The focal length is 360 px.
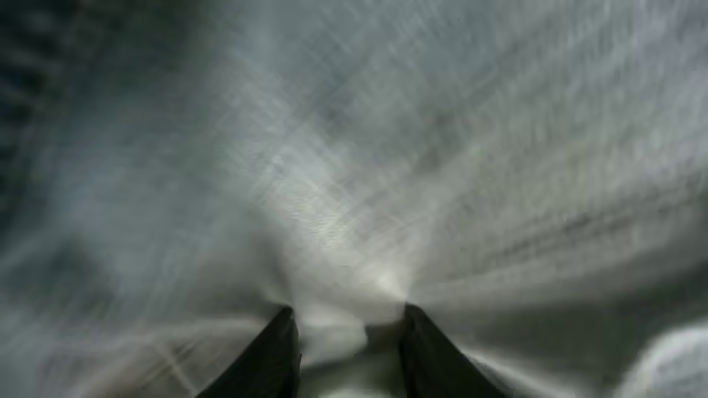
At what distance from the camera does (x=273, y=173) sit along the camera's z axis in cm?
9.5

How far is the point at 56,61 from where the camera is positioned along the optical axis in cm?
8.1

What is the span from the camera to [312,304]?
0.356 ft

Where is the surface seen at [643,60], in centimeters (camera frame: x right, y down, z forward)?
(5.9, -2.9, 7.3)

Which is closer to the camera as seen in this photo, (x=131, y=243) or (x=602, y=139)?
(x=602, y=139)

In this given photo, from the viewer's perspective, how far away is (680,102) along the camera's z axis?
76mm

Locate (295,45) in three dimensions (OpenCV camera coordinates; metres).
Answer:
(-0.013, -0.034, 0.078)

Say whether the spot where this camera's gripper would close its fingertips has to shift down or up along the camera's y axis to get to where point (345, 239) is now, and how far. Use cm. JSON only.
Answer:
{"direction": "up", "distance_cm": 2.3}

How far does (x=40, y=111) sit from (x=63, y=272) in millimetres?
48

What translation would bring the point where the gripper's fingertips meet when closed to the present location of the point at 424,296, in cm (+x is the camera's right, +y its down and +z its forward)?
(2.1, -0.5, 1.1)

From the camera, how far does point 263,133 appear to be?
8.9cm

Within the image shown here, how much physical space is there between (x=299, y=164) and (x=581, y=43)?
6.8 cm

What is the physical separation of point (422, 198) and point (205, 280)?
69 millimetres

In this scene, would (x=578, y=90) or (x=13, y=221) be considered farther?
(x=13, y=221)

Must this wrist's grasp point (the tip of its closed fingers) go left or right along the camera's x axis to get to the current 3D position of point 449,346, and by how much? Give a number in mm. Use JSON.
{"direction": "right", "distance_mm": 20}

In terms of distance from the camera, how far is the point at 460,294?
10.5cm

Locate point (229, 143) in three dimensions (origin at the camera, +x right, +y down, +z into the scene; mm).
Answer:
(-32, -14, 91)

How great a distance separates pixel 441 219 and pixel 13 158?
0.367 feet

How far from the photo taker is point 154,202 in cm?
9.9

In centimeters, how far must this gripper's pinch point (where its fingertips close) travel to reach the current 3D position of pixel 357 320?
1.4

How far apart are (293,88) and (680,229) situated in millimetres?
103

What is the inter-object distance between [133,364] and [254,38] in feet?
0.360

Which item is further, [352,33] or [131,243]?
[131,243]

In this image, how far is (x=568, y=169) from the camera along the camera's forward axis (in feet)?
0.286

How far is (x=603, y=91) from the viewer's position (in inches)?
3.04
